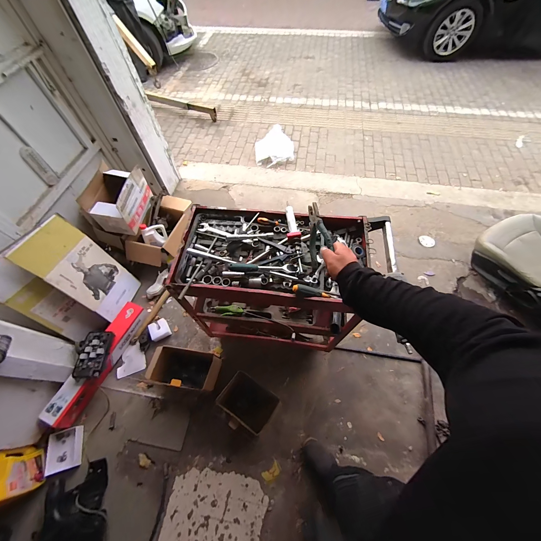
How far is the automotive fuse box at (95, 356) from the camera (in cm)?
133.6
